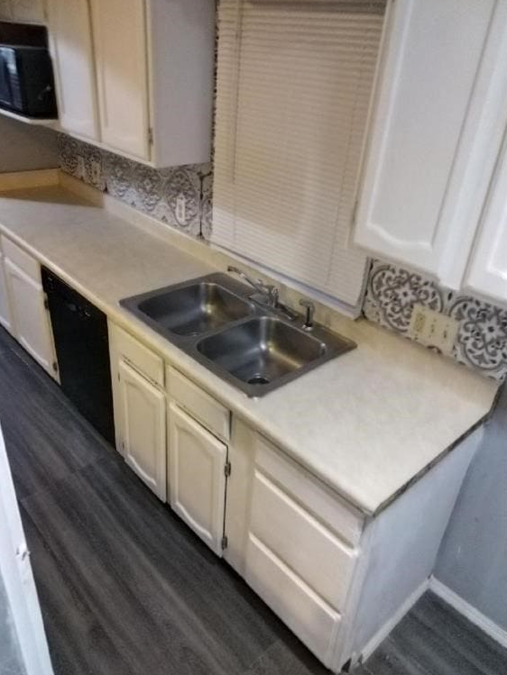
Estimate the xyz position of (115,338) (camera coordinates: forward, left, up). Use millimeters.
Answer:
(1985, 543, -3)

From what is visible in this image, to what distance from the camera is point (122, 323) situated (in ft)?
6.15

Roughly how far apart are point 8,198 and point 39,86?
854 mm

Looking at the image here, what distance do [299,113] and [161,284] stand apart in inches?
34.5

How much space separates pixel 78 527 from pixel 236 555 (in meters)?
0.69

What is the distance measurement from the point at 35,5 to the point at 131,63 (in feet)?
2.84

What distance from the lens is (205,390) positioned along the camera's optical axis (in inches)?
62.6

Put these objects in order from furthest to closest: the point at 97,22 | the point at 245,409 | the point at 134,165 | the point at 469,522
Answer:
the point at 134,165 > the point at 97,22 > the point at 469,522 > the point at 245,409

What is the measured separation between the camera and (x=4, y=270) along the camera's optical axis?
279cm

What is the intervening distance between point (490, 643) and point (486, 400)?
905 millimetres

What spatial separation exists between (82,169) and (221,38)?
5.13 feet

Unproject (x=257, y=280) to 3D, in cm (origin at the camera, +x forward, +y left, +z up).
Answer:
(210, -2, 24)

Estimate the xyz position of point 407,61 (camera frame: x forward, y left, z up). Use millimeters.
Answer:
(1074, -326, 585)

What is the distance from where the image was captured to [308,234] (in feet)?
5.97

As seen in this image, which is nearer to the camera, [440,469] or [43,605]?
[440,469]

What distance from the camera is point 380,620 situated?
1655 mm

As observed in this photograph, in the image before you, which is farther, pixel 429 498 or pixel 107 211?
pixel 107 211

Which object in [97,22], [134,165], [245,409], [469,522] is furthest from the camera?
[134,165]

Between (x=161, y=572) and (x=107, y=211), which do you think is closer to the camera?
(x=161, y=572)

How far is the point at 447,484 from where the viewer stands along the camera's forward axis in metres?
1.56

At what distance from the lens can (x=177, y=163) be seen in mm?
2045

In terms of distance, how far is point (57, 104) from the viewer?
2.50 m

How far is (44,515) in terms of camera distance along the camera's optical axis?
6.81 ft
